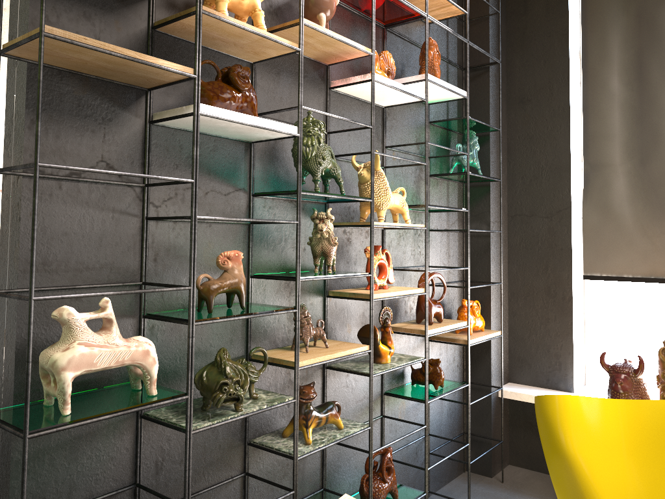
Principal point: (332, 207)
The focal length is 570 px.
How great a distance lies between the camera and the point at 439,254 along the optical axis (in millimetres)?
3655

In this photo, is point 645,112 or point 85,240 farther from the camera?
point 645,112

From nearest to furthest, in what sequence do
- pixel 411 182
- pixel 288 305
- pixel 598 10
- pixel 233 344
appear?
pixel 233 344, pixel 288 305, pixel 411 182, pixel 598 10

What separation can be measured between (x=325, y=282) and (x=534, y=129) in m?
2.11

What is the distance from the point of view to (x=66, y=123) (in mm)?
1782

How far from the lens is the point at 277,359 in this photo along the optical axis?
2.26 m

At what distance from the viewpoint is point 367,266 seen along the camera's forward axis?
2808mm

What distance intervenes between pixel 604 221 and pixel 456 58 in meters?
1.45

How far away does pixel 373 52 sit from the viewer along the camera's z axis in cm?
264

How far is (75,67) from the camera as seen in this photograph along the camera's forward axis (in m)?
1.76

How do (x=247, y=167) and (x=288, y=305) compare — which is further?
(x=288, y=305)

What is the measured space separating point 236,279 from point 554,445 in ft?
5.01

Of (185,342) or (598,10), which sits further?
(598,10)

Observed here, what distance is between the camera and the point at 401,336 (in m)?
3.27

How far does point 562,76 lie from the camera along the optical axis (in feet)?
12.8

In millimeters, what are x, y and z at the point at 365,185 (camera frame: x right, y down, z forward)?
(160, -107, 2751)

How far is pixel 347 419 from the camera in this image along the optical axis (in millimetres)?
2618

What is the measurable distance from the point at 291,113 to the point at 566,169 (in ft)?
7.08

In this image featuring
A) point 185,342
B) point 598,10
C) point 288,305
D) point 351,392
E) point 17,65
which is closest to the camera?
point 17,65

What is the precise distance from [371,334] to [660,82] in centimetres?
245

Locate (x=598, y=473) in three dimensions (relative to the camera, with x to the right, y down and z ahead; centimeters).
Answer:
(109, 108, 235)

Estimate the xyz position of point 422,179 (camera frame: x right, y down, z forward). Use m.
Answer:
(0.55, -0.18, 3.51)

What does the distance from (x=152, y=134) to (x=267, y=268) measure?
0.76 metres
